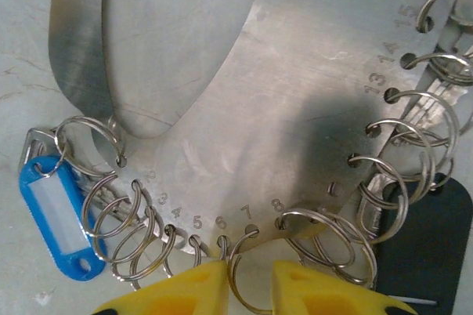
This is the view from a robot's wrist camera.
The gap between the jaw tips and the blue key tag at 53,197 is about 78mm.
